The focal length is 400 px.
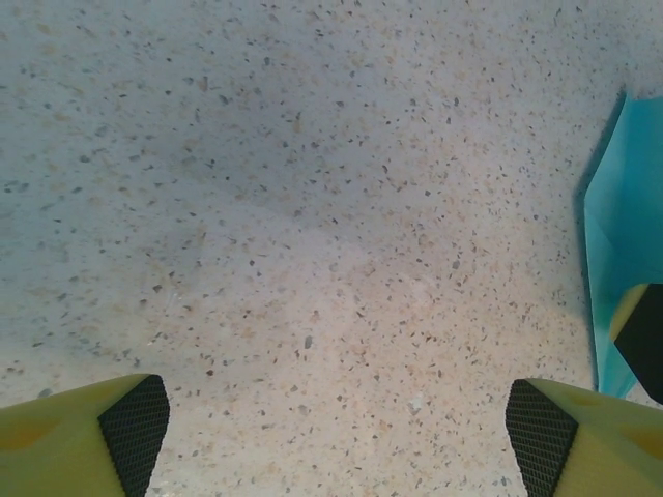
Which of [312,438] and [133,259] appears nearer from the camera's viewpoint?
[133,259]

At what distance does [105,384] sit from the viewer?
0.084 m

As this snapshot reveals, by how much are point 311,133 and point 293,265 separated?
58mm

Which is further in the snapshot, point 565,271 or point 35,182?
point 565,271

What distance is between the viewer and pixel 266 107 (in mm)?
169

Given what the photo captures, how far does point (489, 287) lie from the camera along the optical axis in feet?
0.694

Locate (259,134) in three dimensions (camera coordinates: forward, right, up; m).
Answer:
(0.167, -0.030, 0.047)

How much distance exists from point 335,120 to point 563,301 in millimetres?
168

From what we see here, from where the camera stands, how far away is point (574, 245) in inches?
9.37

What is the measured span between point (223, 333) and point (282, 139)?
0.084m

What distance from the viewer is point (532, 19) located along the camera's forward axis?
231 millimetres

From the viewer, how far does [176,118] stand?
0.155 meters

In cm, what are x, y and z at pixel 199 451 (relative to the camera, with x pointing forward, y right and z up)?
(15.3, -5.1, -7.8)

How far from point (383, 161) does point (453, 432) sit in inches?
5.43

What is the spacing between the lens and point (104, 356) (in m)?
0.142

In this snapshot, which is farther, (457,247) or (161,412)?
(457,247)

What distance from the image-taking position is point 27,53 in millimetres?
137
